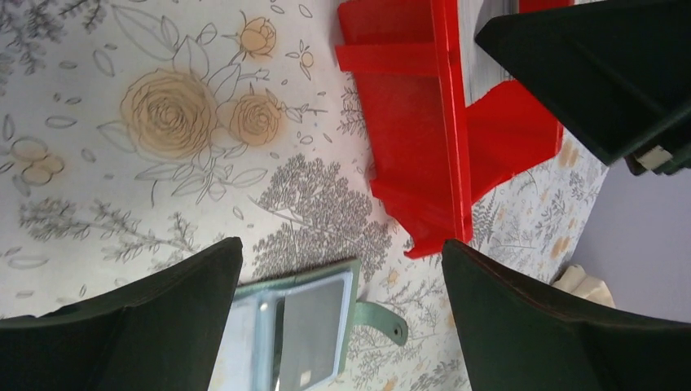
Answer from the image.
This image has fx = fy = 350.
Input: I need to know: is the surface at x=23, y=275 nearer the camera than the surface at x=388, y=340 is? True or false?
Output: true
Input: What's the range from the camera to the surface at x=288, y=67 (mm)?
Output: 184 mm, roughly.
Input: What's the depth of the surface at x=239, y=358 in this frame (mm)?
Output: About 207 mm.
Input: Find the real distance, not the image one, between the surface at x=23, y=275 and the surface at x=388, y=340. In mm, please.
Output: It's about 272 mm.
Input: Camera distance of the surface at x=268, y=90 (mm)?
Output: It's 180 mm away.
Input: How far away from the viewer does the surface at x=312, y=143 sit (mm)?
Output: About 208 mm from the camera.
